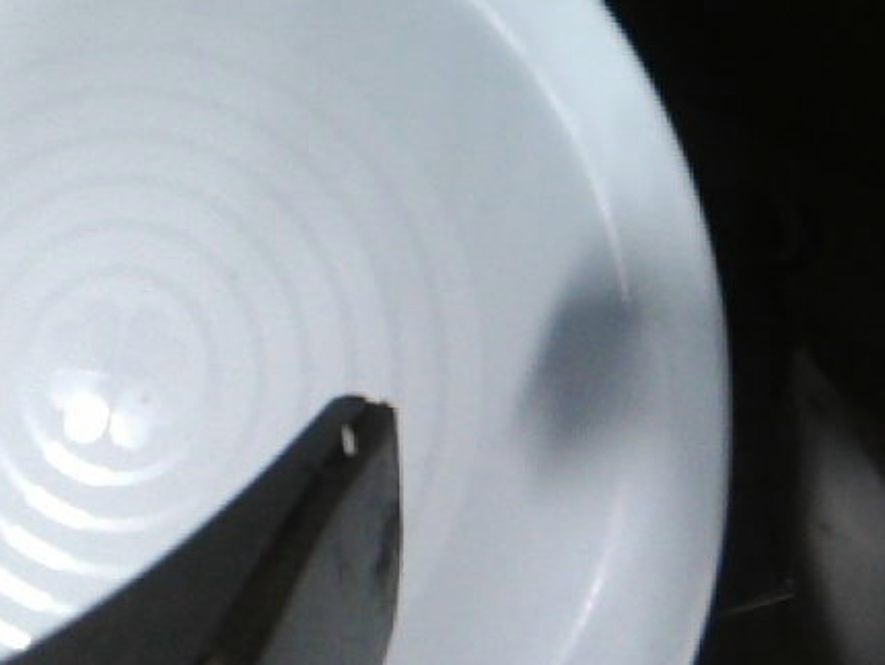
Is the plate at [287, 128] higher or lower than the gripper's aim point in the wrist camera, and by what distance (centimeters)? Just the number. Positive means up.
2.6
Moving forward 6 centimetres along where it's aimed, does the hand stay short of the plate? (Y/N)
N
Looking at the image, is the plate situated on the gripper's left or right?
left
